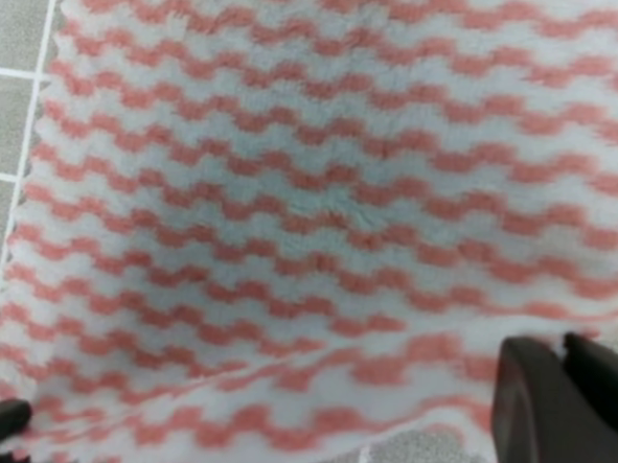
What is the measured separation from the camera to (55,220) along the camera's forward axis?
0.227 m

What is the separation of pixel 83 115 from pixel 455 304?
14.3cm

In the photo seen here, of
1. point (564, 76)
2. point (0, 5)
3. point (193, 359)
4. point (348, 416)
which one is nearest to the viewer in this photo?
point (348, 416)

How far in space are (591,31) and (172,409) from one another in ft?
0.538

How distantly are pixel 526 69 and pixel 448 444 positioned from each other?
113 millimetres

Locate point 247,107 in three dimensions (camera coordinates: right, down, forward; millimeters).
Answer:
(-20, -41, 211)

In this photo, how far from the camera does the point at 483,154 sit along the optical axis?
19.2 centimetres

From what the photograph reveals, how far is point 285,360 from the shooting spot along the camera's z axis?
202 mm

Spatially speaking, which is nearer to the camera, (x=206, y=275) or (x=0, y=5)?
(x=206, y=275)

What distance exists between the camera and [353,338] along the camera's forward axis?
19.9 centimetres

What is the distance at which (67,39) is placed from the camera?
229mm

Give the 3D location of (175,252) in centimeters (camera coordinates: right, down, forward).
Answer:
(-4.5, 0.7, 21.5)

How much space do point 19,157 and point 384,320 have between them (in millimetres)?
145

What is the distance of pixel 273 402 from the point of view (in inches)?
6.75

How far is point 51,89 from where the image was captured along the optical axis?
23.0cm

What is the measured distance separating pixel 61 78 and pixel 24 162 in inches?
1.31

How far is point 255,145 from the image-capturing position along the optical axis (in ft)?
0.687

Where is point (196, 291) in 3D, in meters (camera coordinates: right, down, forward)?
(-0.038, 0.020, 0.212)

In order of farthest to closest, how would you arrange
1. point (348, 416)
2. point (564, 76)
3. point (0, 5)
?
point (0, 5), point (564, 76), point (348, 416)

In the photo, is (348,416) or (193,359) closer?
(348,416)

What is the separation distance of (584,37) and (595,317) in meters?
0.080

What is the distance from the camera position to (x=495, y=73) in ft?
0.633

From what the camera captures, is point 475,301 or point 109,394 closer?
point 475,301
